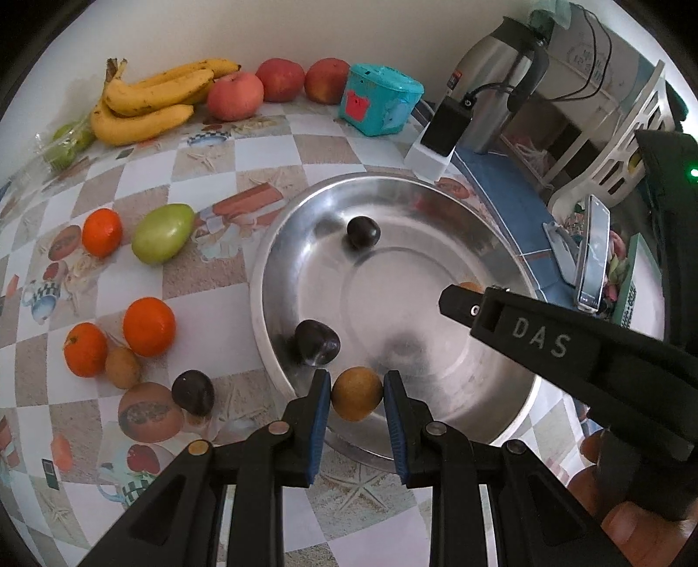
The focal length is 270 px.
To pass between the green apple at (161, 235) and the small tan round fruit at (357, 391) without going around either, which side of the green apple should the fingers skim past, right or left?
right
Suppose the image is mirrored so that its left and right trade places. Is the green apple then on the left or right side?
right
If you crop this photo from the top edge downward, is the green apple the last of the two to be cut away, compared with the small tan round fruit at (357, 391)?
no
